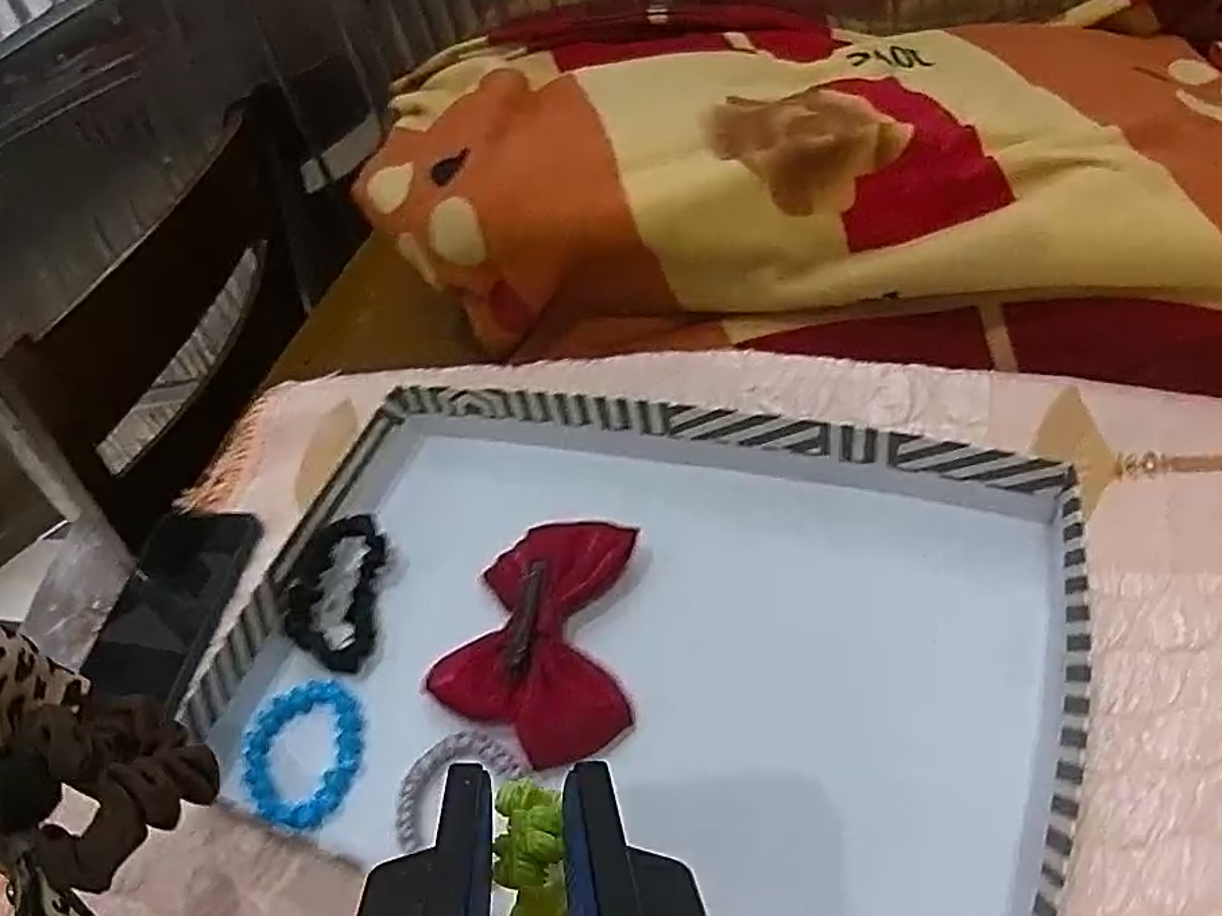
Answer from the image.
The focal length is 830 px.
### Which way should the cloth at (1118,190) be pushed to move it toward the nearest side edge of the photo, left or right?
Right.

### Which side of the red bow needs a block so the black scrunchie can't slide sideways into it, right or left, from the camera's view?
Left.

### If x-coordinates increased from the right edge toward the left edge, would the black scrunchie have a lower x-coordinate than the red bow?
No.

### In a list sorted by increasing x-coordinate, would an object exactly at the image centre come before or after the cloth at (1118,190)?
Before.

